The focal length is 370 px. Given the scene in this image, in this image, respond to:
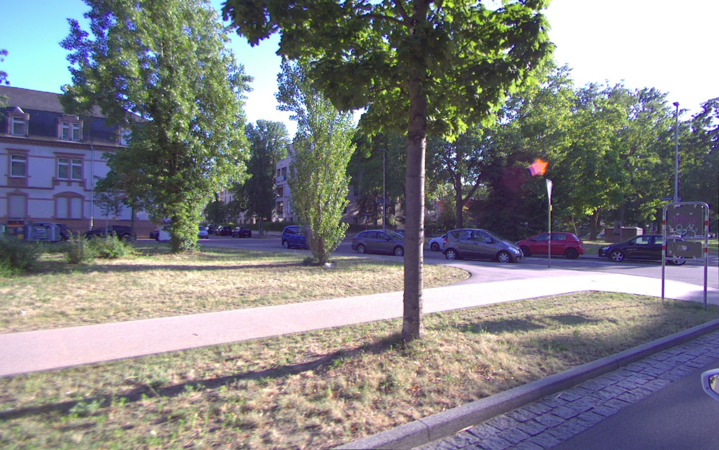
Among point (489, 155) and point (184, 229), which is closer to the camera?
point (184, 229)

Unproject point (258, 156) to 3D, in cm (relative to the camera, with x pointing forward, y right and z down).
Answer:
(4992, -1400, -922)

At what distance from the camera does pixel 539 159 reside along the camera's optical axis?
29057mm

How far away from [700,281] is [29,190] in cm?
4963

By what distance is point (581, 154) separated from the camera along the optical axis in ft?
110

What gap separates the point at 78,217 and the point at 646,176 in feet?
181

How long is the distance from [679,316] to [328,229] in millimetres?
8856

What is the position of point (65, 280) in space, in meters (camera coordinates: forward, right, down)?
(7.99, -6.43, 1.09)

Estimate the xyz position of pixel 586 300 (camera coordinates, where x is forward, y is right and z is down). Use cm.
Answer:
(815, 495, 153)

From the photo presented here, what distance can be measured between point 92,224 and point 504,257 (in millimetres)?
40321

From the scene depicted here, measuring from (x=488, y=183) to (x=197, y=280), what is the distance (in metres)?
26.2

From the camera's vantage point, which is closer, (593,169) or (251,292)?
(251,292)

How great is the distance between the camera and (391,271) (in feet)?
35.9

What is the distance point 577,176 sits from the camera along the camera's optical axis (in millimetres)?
30124

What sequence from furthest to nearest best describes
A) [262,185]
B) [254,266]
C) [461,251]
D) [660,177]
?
[262,185]
[660,177]
[461,251]
[254,266]

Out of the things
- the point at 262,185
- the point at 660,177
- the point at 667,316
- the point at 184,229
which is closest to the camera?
the point at 667,316

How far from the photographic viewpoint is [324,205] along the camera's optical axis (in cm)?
1175

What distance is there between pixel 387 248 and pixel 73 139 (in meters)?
36.2

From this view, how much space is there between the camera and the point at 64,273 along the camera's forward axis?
341 inches

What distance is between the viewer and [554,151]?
30018 millimetres

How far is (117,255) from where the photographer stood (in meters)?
12.1

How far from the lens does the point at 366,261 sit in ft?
43.9

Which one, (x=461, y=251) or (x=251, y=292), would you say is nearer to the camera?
(x=251, y=292)
